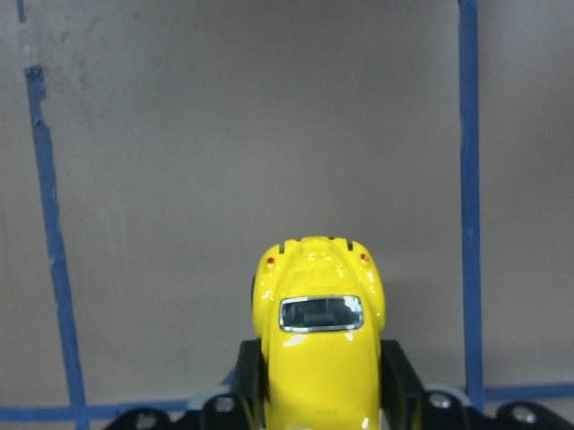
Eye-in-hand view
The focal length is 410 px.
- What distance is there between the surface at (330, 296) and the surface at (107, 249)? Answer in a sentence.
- distance from the surface at (330, 296) to the surface at (107, 249) is roughly 157 mm
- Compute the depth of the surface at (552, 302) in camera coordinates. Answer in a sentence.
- The surface at (552, 302) sits 235 mm from the camera.
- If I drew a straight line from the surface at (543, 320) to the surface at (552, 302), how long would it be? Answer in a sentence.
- The segment joining the surface at (543, 320) and the surface at (552, 302) has a length of 12 mm.
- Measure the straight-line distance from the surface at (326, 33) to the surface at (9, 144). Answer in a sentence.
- A straight line from the surface at (326, 33) to the surface at (9, 144) would be 191 mm long.
